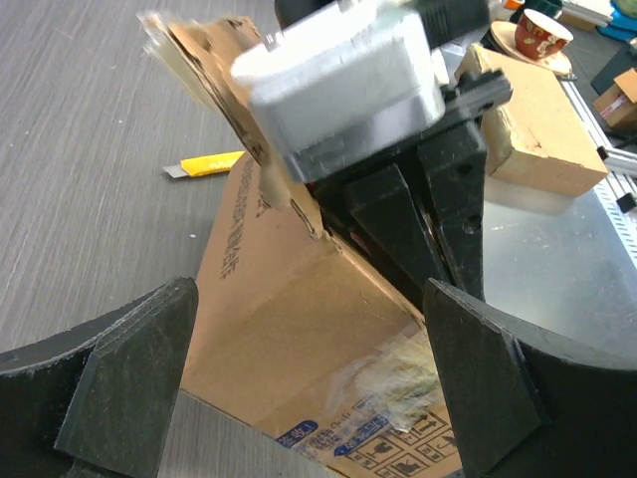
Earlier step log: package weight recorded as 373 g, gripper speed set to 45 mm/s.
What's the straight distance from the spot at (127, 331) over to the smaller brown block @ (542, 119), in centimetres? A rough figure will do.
70
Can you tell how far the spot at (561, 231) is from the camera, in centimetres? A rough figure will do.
59
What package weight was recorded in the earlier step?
373 g
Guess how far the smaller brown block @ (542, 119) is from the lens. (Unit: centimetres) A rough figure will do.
62
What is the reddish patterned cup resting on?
The cup is resting on a saucer.
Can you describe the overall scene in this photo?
A cardboard box with printed symbols sits in the middle of the view, with black and silver mechanical parts beside its raised flap. A yellow cutter lies on a grey wood-grain surface, and a smaller box and a patterned cup on a saucer are in the background. Dark gripper fingers frame the bottom of the view.
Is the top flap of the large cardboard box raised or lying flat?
The flap is raised.
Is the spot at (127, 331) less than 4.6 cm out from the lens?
no
